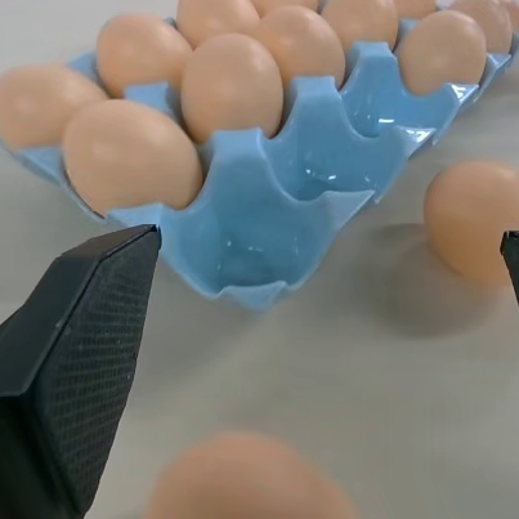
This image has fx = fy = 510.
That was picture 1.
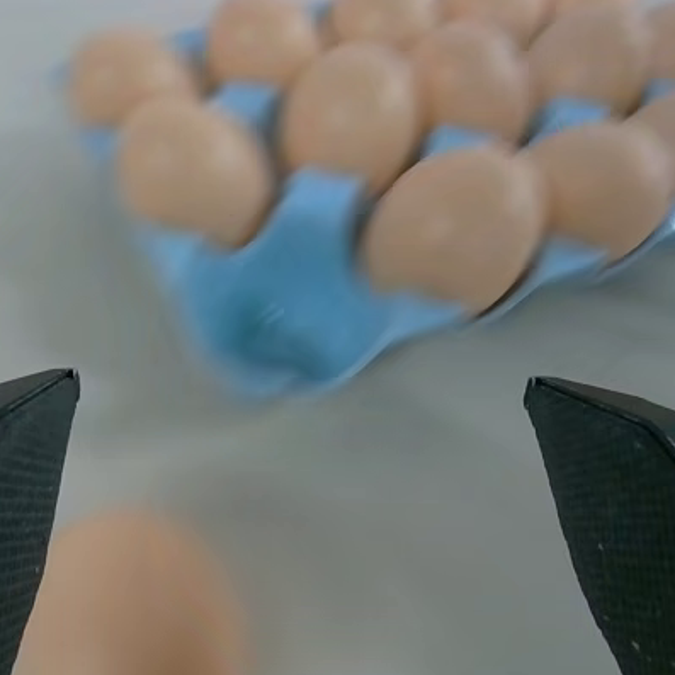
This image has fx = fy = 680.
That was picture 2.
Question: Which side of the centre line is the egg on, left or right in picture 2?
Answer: right

